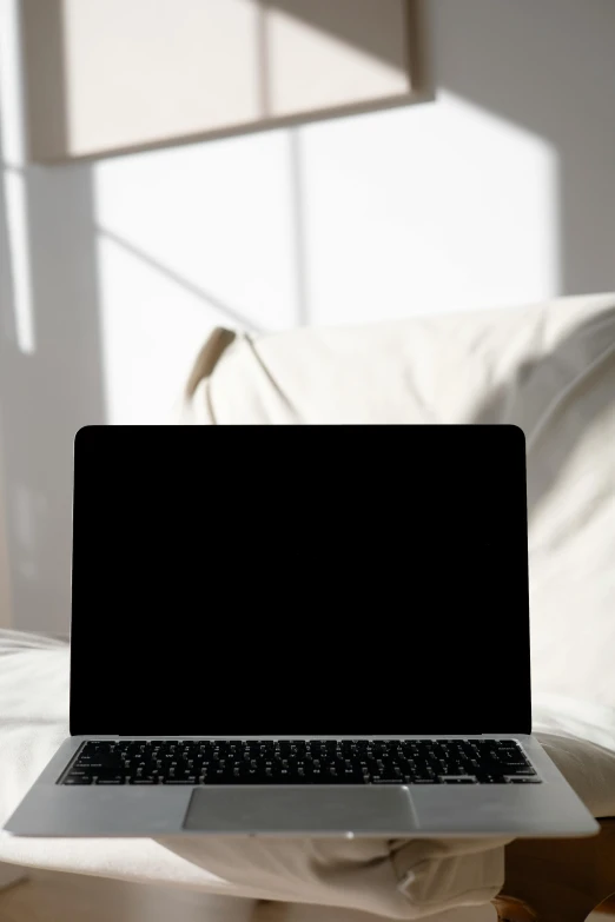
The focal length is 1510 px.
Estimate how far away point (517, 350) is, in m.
1.292
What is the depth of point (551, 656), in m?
1.162
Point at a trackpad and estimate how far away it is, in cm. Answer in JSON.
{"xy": [302, 811], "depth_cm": 83.8}
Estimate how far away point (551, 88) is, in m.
1.491
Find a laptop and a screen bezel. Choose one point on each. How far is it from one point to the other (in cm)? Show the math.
Laptop: at (298, 637), depth ≈ 98.7 cm
Screen bezel: at (518, 528), depth ≈ 99.7 cm
Gap across the image ≈ 16.2 cm
Depth gap = 99.7 - 98.7 = 1.0 cm
Straight-line distance = sqrt(gap across the image^2 + depth gap^2) = sqrt(16.2^2 + 1.0^2) = 16.2 cm
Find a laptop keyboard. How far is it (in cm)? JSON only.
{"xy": [301, 761], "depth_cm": 90.8}
